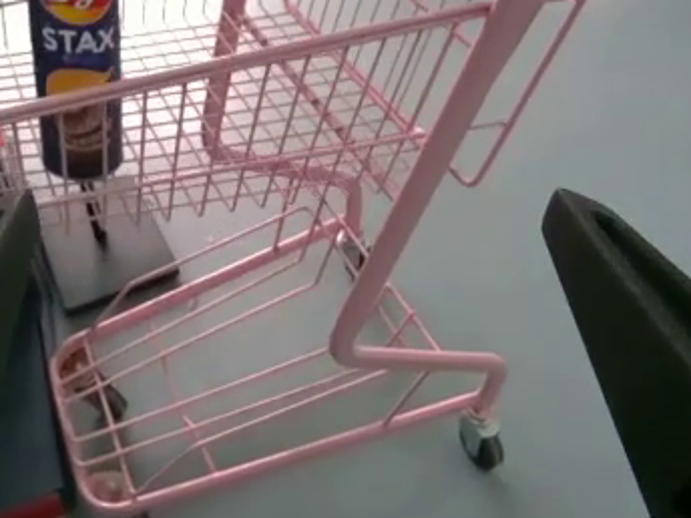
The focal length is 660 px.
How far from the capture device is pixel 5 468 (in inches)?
32.26

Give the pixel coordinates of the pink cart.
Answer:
(400,175)

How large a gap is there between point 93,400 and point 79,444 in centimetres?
10.9

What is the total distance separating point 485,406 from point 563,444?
18.4cm

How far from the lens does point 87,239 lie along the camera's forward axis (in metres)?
1.16

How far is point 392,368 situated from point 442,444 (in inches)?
15.81

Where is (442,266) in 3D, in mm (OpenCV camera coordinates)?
(183, 13, 1354)

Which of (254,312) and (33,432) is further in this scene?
(254,312)

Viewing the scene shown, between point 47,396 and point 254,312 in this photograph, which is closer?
point 47,396

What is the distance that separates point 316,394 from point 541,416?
0.39 m

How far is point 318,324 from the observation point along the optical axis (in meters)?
1.19

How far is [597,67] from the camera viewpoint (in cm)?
184.1

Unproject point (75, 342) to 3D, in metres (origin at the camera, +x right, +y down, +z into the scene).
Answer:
(-0.407, 0.127, 0.945)

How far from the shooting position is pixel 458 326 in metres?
1.28

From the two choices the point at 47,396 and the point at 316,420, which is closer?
the point at 47,396

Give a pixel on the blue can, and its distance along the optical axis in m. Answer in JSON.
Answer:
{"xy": [79, 35], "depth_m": 0.409}

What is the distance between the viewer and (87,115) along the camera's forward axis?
45.2 cm

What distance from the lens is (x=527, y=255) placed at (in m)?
1.40

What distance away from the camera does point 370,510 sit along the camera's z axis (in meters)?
1.03
